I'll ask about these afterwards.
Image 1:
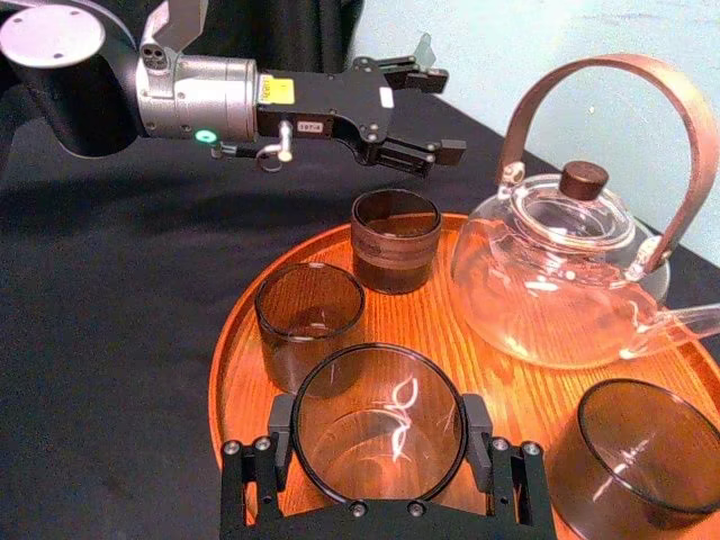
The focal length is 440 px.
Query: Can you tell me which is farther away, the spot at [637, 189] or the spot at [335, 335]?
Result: the spot at [637, 189]
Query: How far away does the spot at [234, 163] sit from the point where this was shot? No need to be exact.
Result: 533 mm
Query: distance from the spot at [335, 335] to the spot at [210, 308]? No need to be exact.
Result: 141 mm
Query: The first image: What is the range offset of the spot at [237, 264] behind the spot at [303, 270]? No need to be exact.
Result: 98 mm
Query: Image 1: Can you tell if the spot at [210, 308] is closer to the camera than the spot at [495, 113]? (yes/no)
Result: yes
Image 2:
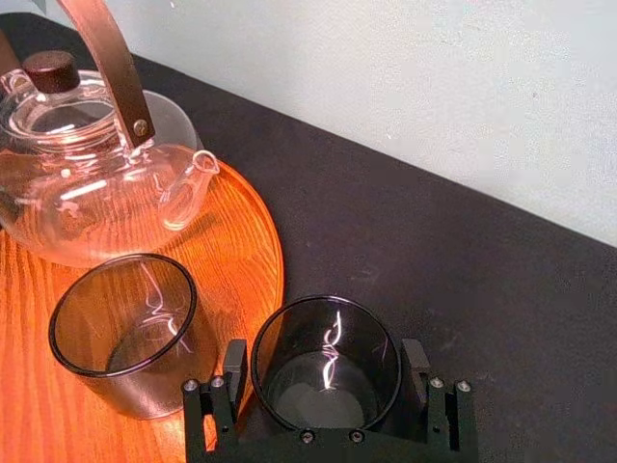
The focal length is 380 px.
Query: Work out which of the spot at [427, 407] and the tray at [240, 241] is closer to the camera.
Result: the spot at [427, 407]
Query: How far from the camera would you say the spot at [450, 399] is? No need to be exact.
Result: 147 mm
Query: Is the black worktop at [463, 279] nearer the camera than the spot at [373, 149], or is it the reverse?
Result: the black worktop at [463, 279]
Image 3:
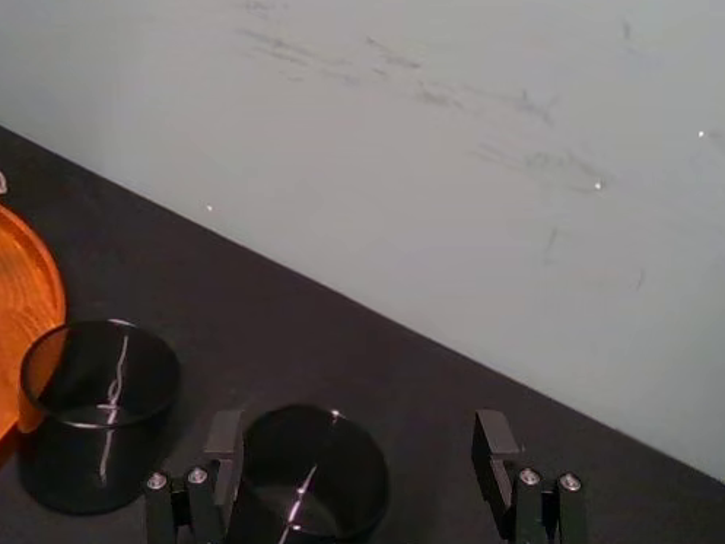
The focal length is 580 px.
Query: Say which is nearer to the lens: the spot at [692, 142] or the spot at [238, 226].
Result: the spot at [692, 142]
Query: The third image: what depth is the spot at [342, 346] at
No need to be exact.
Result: 402 mm
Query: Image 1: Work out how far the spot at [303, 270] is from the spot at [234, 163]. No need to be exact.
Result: 300 mm
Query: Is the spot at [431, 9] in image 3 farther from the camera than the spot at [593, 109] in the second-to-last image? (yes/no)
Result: yes
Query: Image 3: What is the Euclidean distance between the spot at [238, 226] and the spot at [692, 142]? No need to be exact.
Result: 330 mm
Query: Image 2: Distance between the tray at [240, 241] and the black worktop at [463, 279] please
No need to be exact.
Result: 162 mm
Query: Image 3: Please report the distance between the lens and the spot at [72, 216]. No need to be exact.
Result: 430 mm
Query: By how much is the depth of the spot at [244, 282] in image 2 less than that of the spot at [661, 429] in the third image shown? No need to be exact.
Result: 165 mm
